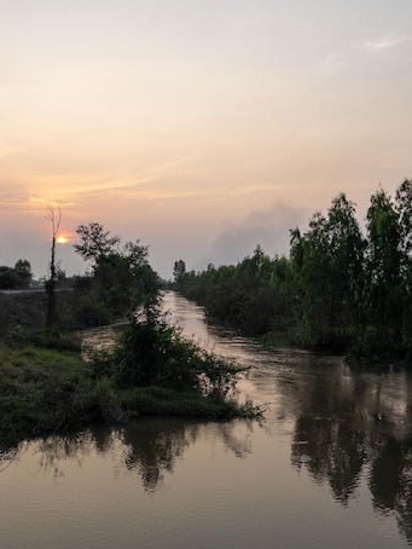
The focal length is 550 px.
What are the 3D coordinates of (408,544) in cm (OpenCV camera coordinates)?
(280, 374, 778)

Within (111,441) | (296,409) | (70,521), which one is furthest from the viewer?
(296,409)

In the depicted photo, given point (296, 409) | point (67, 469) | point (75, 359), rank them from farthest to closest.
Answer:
point (75, 359)
point (296, 409)
point (67, 469)

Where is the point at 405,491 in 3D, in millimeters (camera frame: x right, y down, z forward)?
(3402, 3713, 9605)

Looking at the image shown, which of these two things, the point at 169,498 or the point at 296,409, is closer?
the point at 169,498

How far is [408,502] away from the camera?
916 centimetres

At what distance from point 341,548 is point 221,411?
6813 mm

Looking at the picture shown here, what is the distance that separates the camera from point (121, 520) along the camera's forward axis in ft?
26.8

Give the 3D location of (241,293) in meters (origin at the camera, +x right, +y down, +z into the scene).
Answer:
(2.61, 1.42, 41.35)

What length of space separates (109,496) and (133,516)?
3.08ft

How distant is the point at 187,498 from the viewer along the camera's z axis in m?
9.11

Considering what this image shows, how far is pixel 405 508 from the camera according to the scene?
352 inches

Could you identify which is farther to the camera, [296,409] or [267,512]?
[296,409]

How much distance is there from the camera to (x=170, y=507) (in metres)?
8.73

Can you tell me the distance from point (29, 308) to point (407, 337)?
816 inches

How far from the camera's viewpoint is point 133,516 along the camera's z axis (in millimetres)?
8309

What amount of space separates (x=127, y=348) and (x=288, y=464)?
6.35 m

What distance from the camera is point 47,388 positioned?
13.1m

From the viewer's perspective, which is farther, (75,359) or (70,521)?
(75,359)

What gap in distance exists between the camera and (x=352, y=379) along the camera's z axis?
20.0 metres

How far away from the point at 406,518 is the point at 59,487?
5.63 metres

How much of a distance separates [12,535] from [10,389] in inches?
234

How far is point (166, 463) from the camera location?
35.7ft
